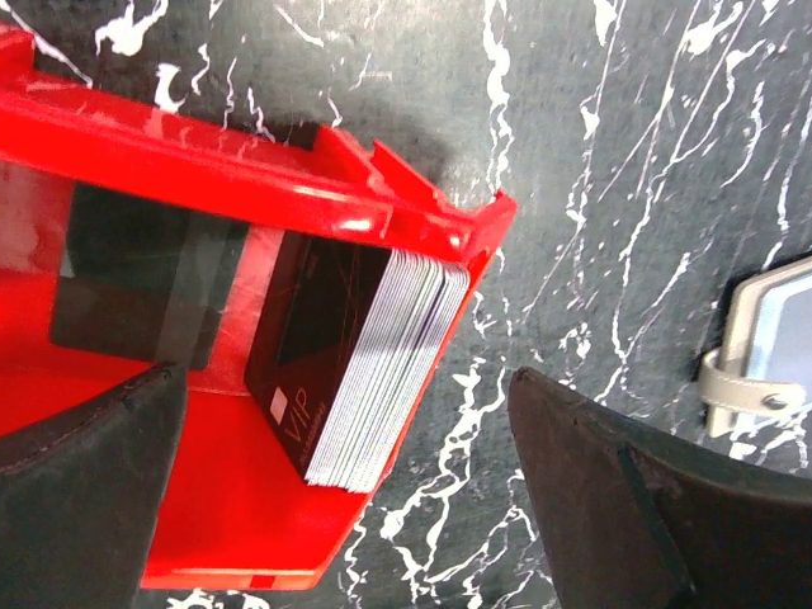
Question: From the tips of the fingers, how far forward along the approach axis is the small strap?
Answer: 50 mm

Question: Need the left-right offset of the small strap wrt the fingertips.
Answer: 198 mm to the right

